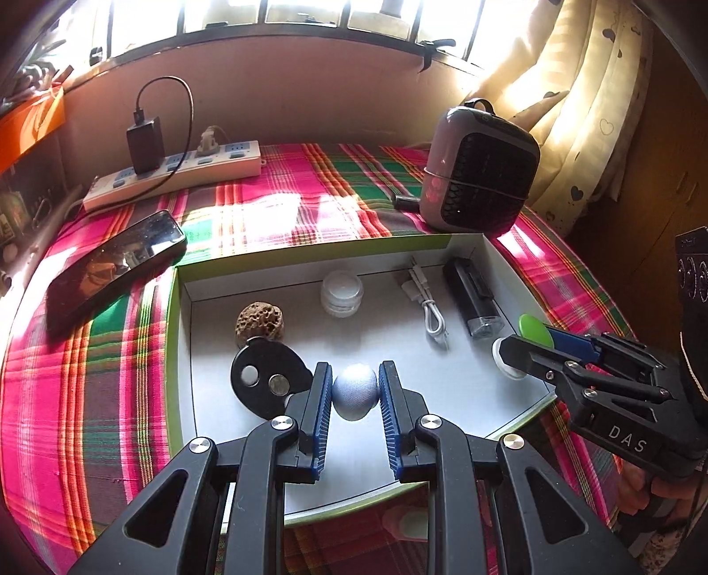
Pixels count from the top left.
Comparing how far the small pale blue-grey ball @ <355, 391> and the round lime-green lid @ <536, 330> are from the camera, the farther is the round lime-green lid.
